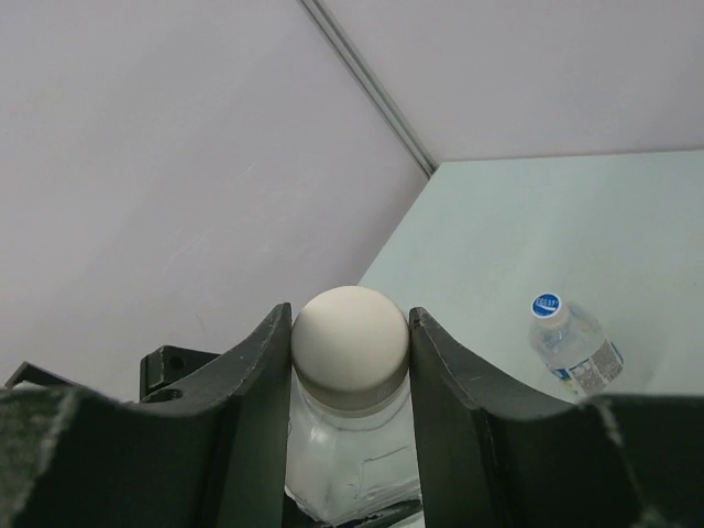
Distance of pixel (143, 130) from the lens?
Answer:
720 millimetres
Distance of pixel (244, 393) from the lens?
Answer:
77 millimetres
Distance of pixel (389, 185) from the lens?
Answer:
1046 millimetres
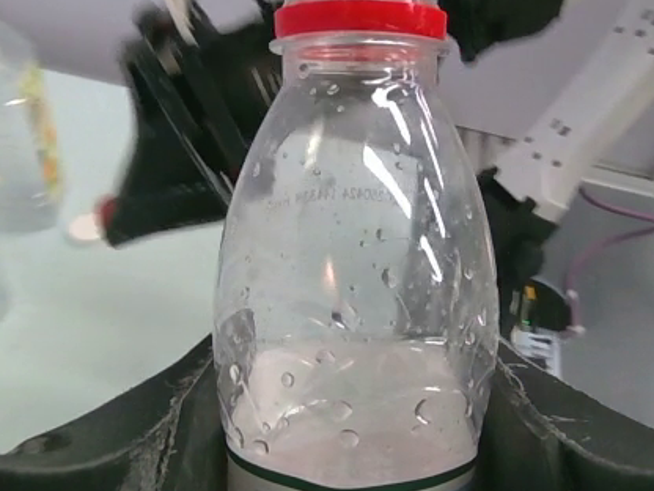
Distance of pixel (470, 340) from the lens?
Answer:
104 millimetres
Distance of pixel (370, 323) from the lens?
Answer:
98 millimetres
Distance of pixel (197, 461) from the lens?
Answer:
96 millimetres
